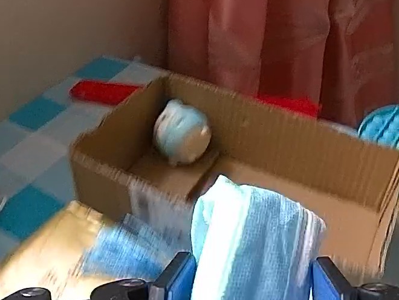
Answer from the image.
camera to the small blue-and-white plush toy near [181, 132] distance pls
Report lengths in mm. 369mm.
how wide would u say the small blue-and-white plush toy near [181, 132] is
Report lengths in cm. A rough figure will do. 5cm.
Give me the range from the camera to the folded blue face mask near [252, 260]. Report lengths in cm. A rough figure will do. 12cm.
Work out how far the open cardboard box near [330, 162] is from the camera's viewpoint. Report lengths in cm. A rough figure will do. 37cm.
